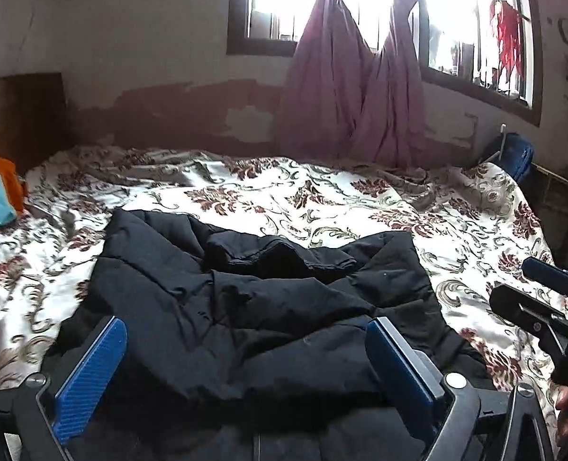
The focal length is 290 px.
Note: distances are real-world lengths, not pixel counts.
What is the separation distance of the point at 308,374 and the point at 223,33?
129.4 centimetres

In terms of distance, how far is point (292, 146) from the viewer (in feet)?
4.043

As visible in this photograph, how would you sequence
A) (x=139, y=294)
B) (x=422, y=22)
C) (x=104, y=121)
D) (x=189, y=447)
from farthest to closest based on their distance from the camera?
(x=104, y=121), (x=422, y=22), (x=139, y=294), (x=189, y=447)

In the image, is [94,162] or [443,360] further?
[94,162]

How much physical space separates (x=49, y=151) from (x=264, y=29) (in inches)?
43.99

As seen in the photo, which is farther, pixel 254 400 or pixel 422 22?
pixel 422 22

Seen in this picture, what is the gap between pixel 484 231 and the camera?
0.857m

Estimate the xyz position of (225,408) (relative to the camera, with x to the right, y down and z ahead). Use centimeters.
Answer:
(-4.8, 16.2, 22.7)

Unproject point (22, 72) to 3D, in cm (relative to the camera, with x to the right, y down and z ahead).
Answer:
(-109.8, -71.6, 73.6)

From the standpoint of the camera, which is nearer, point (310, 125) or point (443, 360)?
point (443, 360)

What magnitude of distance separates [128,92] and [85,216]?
81.4 cm

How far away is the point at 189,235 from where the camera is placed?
43.1cm

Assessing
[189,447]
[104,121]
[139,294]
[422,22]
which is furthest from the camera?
[104,121]

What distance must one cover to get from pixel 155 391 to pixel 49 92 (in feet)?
4.725

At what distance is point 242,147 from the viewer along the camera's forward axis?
4.133 ft

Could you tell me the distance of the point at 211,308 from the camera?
32.1 cm

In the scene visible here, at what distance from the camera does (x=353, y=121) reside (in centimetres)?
116.8

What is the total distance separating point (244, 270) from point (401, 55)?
1.177 meters

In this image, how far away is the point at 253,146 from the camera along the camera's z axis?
1.260m

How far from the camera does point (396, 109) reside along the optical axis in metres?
1.109

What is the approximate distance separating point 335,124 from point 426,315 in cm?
98.1

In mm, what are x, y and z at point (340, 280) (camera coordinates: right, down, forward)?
(86, 75, 434)

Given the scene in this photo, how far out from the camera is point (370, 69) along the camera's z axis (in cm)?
108.5
